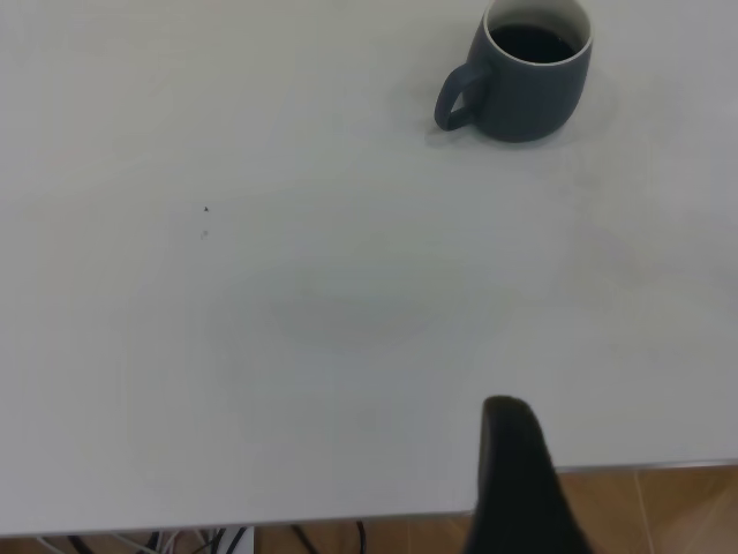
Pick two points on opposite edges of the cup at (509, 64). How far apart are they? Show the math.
Real size ≈ 8.8 cm
Opposite edges: (467, 56), (585, 80)
Size in the image = √((585 - 467)² + (80 - 56)²) = 120 px
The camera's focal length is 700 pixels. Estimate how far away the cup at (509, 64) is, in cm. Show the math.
Distance = focal length × real size / size in the image = 700 × 8.8 / 120 = 51.3 cm
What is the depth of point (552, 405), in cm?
48.0
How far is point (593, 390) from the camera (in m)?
0.484
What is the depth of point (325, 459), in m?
0.465
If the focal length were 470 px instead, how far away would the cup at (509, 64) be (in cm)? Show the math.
Distance = focal length × real size / size in the image = 470 × 8.8 / 120 = 34.5 cm
